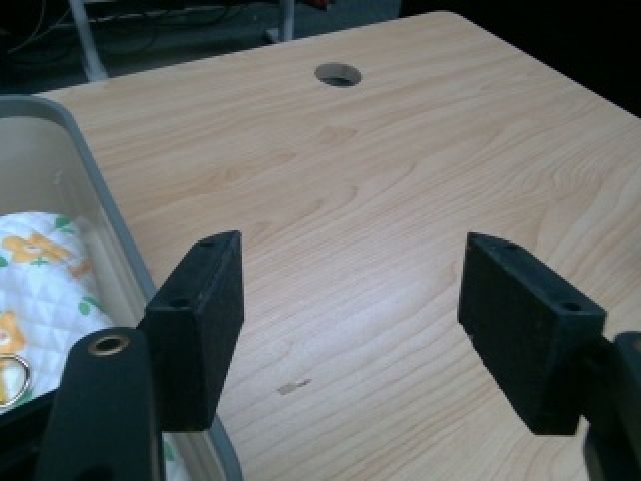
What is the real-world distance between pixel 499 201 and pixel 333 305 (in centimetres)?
17.7

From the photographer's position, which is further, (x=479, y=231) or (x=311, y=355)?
(x=479, y=231)

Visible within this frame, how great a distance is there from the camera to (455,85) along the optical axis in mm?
472

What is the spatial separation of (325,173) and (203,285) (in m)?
0.287

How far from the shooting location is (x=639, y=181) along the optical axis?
0.397 m

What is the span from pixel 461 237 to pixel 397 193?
6.1cm

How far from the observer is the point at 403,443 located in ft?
0.744

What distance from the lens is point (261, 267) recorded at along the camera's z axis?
11.37 inches

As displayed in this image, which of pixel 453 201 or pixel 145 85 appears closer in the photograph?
pixel 453 201

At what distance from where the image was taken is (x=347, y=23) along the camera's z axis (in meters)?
2.045

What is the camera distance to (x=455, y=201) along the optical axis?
0.352 meters

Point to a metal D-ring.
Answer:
[9,377]

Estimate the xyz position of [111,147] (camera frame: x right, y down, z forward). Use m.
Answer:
(-0.171, -0.076, 0.349)

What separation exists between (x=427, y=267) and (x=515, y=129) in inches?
8.41

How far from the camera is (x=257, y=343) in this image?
253 mm

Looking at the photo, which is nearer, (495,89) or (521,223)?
(521,223)

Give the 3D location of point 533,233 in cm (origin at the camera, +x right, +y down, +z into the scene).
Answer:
(16.4, -0.5, 33.7)

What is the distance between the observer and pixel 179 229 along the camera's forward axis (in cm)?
30.2
